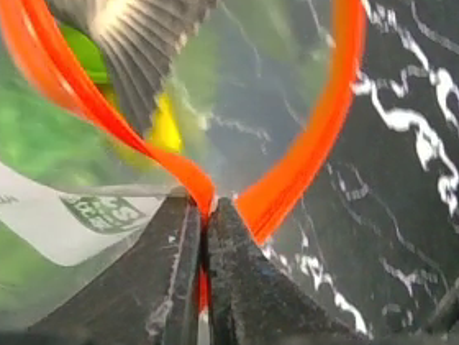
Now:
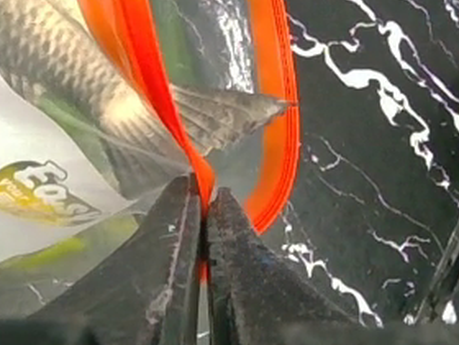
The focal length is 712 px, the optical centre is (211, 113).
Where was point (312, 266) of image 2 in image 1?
[319, 281]
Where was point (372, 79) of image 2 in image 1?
[413, 122]
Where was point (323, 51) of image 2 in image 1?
[371, 90]
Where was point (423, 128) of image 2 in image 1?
[454, 176]
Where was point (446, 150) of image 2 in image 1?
out of view
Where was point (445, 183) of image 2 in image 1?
out of view
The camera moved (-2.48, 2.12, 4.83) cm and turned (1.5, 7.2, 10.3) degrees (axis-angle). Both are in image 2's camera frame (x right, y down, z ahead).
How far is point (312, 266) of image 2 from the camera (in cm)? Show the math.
Match in image 1: (319, 281)
Lens distortion: small
Corrected for the turn = (319, 281) rotated by (-1.5, -7.2, -10.3) degrees = (259, 284)
Disparity in x = 259 − 312 = -53 px
Pixels from centre = 259 − 211 = 48 px
Depth = (focal length × move right − pixels from centre × move ahead) / disparity = (712 × (-2.48) − 48 × 4.83) / (-53) = (-1765.76 − 231.84) / (-53) = -1997.6 / (-53) = 37.7 cm
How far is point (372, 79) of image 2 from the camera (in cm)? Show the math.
Match in image 1: (413, 122)
Lens distortion: small
Corrected for the turn = (413, 122) rotated by (-1.5, -7.2, -10.3) degrees = (320, 113)
Disparity in x = 320 − 372 = -52 px
Pixels from centre = 320 − 211 = 109 px
Depth = (focal length × move right − pixels from centre × move ahead) / disparity = (712 × (-2.48) − 109 × 4.83) / (-52) = (-1765.76 − 526.47) / (-52) = -2292.23 / (-52) = 44.1 cm
